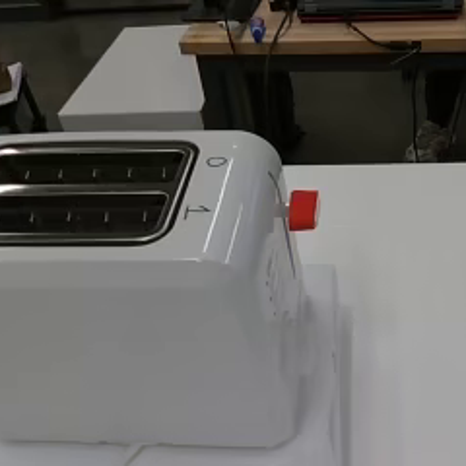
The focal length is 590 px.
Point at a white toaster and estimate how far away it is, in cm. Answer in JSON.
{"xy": [144, 307], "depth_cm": 34.5}
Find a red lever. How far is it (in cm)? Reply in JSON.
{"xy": [303, 200], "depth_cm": 41.5}
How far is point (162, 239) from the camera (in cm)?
33.8
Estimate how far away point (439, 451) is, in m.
0.470
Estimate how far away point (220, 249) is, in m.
0.335
